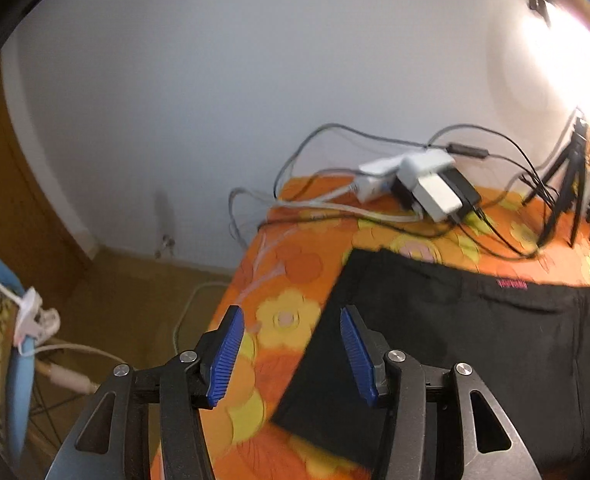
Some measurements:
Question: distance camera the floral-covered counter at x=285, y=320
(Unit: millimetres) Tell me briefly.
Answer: Estimated at 222 mm.

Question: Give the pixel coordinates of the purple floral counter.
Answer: I don't see any purple floral counter in this image.

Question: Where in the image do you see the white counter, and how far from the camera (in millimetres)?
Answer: No white counter in view, so I can't say.

